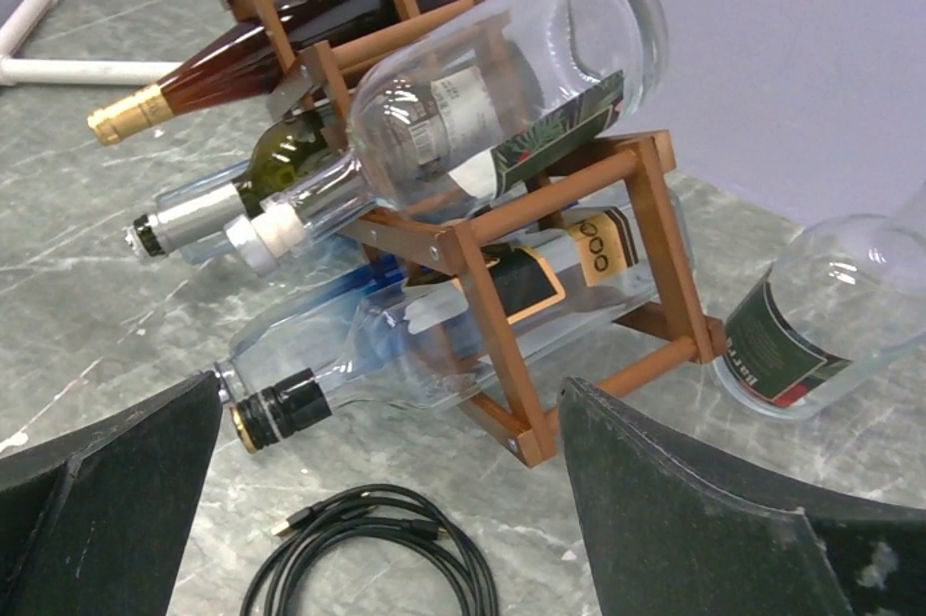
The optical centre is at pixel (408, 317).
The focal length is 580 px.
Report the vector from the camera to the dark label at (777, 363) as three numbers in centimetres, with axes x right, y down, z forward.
(24.7, 3.1, 38.4)
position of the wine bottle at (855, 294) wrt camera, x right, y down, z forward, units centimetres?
(26.4, -1.4, 33.8)
